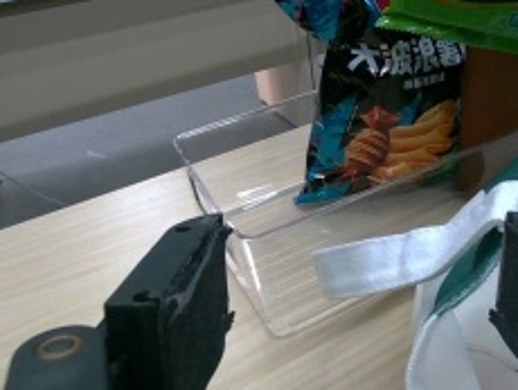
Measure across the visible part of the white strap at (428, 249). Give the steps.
Physical size ≈ 2.1 cm
Edges: (420, 227), (437, 274)
Apparent size = √((437 − 420)² + (274 − 227)²) = 50 px
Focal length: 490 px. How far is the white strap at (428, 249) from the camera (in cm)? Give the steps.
Depth = focal length × physical size ÷ apparent size = 490 × 2.1 ÷ 50 = 20.6 cm
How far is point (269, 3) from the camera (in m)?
1.573
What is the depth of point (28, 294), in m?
0.360
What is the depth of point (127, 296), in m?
0.068
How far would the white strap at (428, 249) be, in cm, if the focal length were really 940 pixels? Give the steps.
Depth = focal length × physical size ÷ apparent size = 940 × 2.1 ÷ 50 = 39.5 cm
